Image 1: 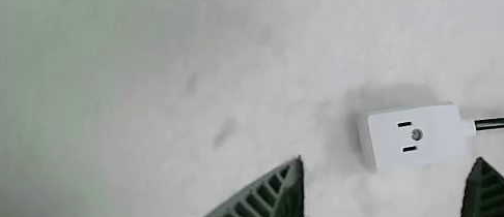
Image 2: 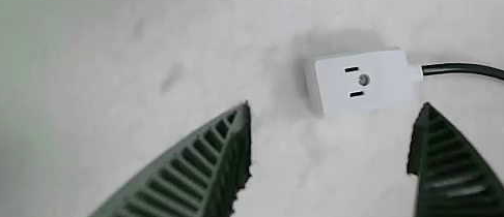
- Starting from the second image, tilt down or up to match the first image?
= up
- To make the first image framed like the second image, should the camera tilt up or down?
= down
